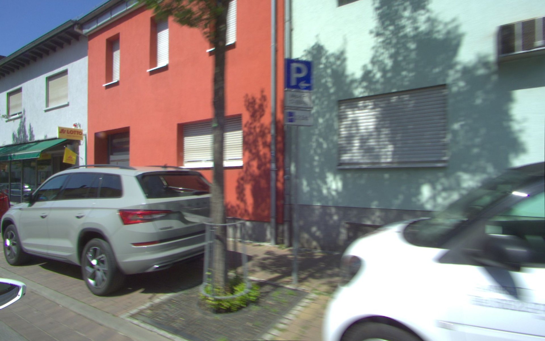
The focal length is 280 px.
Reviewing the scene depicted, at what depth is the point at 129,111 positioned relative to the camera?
9.12 metres

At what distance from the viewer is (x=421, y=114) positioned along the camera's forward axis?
477 cm

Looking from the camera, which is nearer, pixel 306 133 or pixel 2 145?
pixel 306 133

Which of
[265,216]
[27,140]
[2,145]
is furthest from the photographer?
[2,145]

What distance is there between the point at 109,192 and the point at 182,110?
4.60 m

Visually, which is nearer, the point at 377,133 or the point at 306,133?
the point at 377,133

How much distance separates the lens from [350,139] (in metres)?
5.39

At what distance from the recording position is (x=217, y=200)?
3111 millimetres

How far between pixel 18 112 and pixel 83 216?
1566 cm

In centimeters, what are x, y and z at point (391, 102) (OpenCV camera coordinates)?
(214, -126, 501)

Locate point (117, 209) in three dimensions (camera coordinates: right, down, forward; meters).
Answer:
(-1.89, 0.40, 3.39)

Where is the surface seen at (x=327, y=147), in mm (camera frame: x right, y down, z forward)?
(1093, -550, 5591)

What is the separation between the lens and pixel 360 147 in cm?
530

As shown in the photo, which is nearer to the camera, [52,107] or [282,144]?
[282,144]

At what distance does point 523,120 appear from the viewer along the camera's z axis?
403cm

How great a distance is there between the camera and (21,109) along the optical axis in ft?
47.0

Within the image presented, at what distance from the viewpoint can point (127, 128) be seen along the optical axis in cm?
961

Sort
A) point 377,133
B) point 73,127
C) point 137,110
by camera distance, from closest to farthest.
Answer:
point 377,133 < point 137,110 < point 73,127

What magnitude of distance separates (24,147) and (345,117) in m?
13.6

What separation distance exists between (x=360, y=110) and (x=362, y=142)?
0.57 metres

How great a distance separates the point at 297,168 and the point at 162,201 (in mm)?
3148

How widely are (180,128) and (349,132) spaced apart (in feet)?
15.9

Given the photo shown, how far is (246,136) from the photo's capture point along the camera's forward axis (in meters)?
6.55
